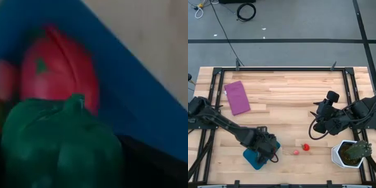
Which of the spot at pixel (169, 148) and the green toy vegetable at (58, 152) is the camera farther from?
the spot at pixel (169, 148)
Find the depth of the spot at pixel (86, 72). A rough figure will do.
164 mm
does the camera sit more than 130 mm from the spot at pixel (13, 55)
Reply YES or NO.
YES
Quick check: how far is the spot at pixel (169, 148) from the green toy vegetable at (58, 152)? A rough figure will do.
147 mm
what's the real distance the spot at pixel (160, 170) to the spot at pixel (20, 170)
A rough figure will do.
42 mm
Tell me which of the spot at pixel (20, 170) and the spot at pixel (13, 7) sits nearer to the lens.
the spot at pixel (20, 170)
